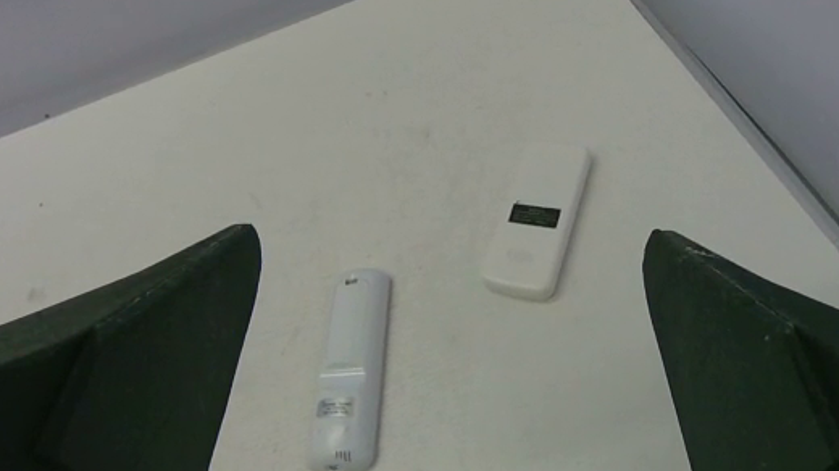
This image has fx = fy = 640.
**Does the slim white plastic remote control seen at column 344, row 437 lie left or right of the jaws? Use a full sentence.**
Relative to the gripper, the slim white plastic remote control seen at column 344, row 437 is on the left.

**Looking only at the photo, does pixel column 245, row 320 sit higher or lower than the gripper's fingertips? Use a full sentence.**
Pixel column 245, row 320 is lower in the photo.

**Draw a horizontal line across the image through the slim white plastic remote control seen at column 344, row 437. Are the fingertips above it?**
Yes.

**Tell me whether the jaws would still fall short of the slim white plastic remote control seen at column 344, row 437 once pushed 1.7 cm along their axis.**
yes

